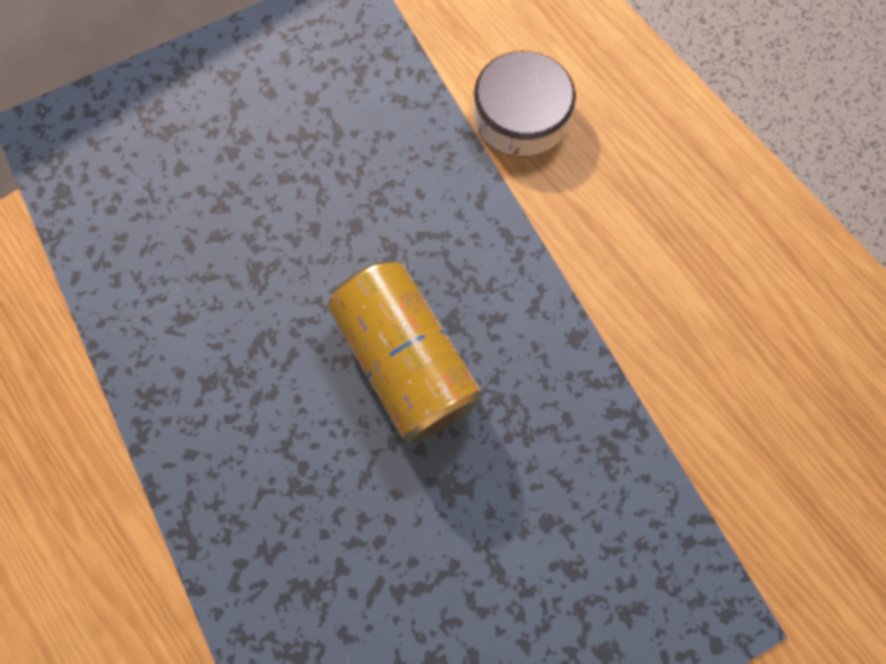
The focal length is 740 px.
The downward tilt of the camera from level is 74°.
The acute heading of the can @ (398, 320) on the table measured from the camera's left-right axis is 59°.
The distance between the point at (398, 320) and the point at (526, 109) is 21.8 cm.
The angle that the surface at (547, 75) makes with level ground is 0°.
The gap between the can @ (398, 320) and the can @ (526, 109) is 14.1 cm.
